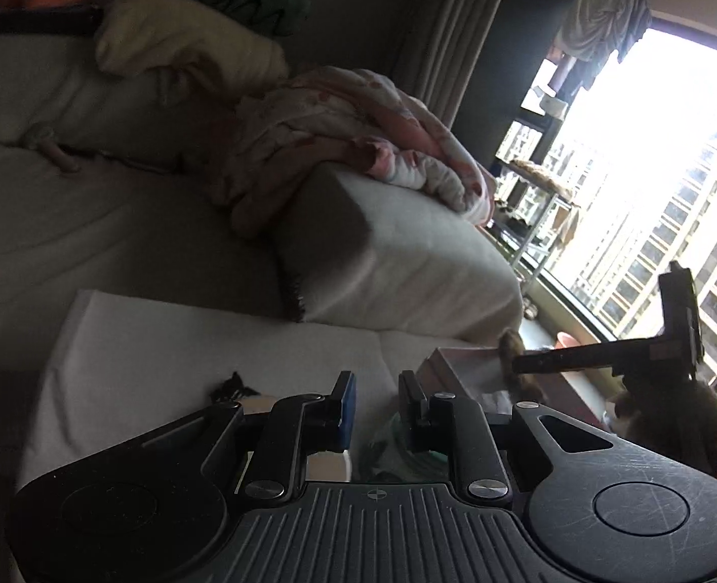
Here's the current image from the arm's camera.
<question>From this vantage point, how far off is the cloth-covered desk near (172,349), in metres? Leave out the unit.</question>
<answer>0.303</answer>
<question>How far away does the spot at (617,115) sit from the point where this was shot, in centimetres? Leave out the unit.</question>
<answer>193.3</answer>
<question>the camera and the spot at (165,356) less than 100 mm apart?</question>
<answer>no</answer>
